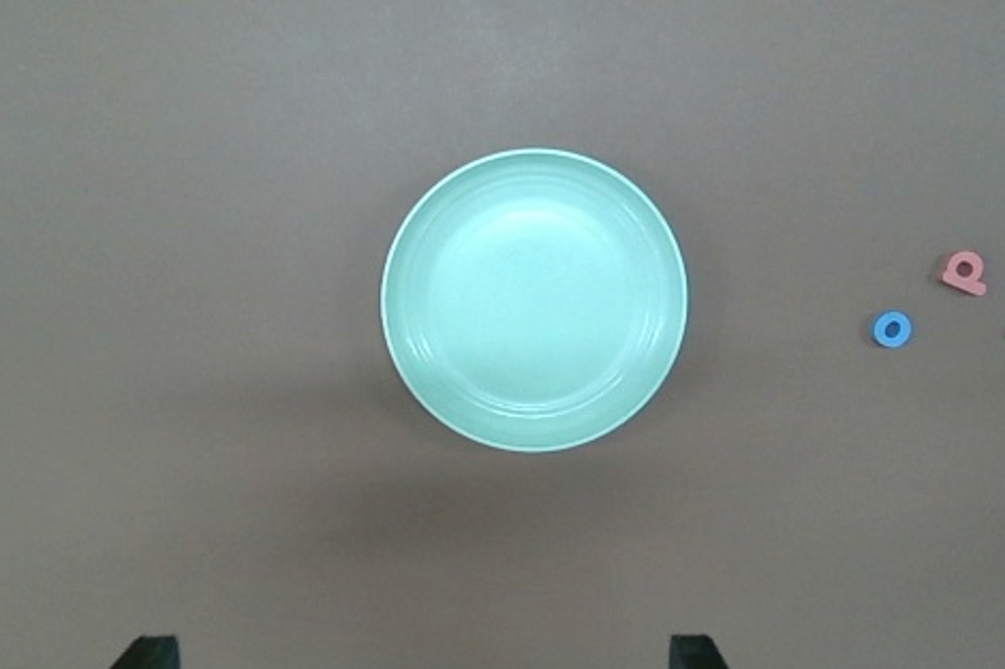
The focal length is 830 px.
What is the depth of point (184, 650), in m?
0.600
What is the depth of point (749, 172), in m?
0.546
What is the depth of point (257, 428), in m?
0.572
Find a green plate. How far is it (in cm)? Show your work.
Position in the image: (537, 276)
Edge pixels: (381, 300), (685, 300)
Apparent size = 685 - 381 = 304 px
Actual size ≈ 19.6 cm
Depth = focal length * actual size / apparent size = 830 * 19.6 / 304 = 53.5 cm
